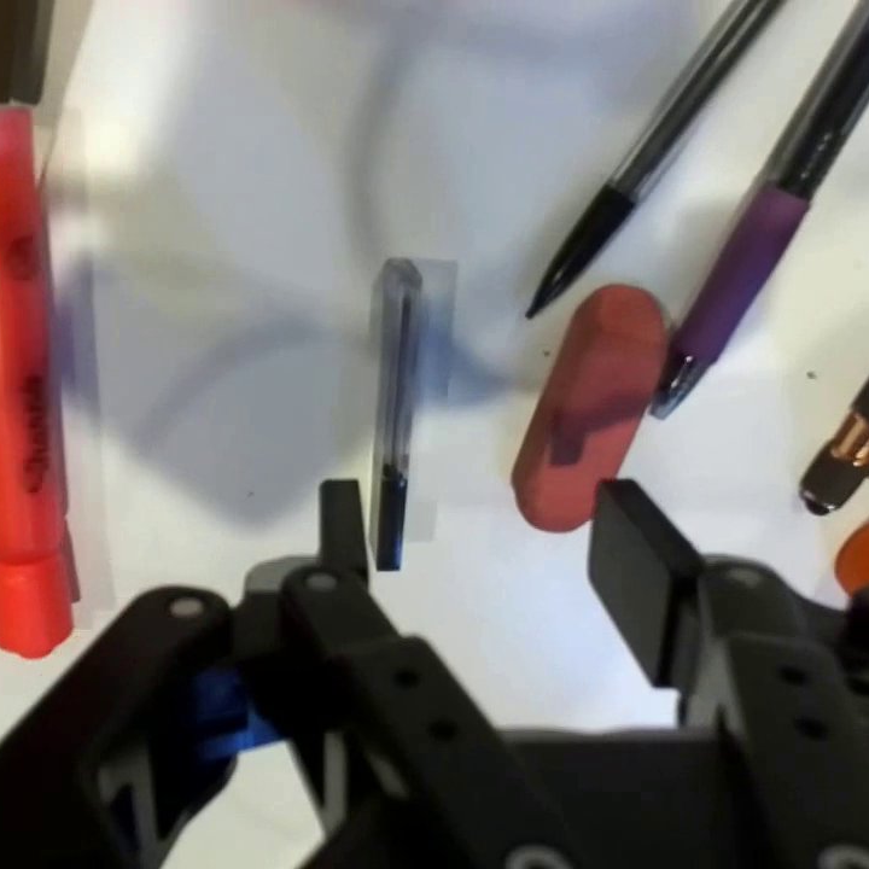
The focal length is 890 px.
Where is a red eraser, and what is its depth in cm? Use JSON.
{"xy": [599, 390], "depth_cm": 19.6}
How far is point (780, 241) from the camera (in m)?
0.190
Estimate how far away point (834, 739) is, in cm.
8.6
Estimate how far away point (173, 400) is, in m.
0.204
